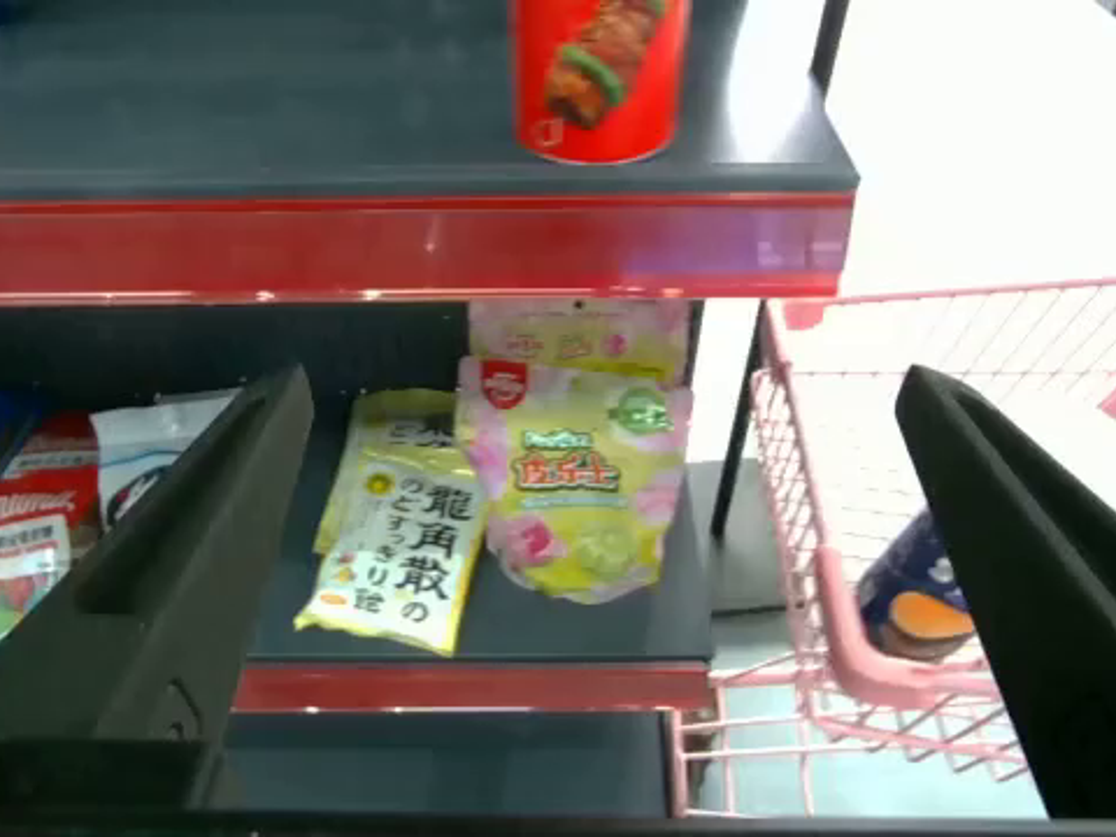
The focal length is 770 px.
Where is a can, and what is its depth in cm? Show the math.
Pixel: (598, 47)
Edges: (514, 81), (680, 81)
Size in pixels = 680 - 514 = 166 px
Physical size ~ 6.1 cm
Distance = focal length * physical size / size in pixels = 770 * 6.1 / 166 = 28.3 cm
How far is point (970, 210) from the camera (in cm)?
188.1
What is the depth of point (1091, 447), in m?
0.351
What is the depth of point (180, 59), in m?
0.394
